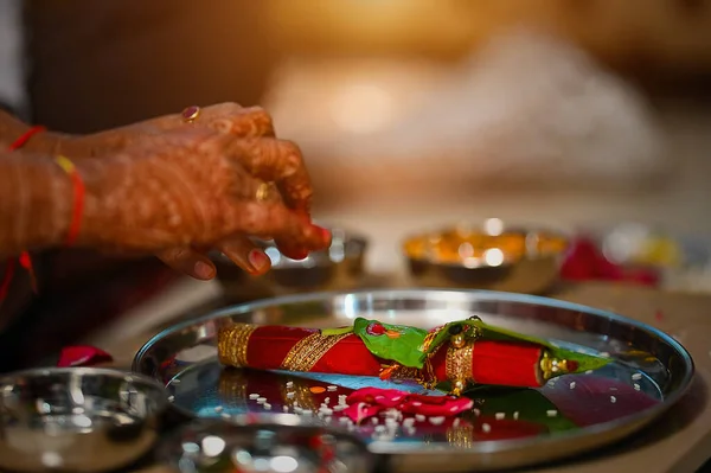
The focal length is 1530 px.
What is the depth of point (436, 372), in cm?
90.2
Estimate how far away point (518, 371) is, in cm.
88.2
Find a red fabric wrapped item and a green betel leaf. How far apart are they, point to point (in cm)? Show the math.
Red fabric wrapped item: pixel (370, 364), depth ~ 92.1 cm
Green betel leaf: pixel (520, 338), depth ~ 88.9 cm
Gap in the image plane ~ 8.9 cm
Depth gap = 92.1 - 88.9 = 3.2 cm
Distance = sqrt(gap in the image plane**2 + depth gap**2) = sqrt(8.9**2 + 3.2**2) = 9.5 cm
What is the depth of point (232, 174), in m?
0.834
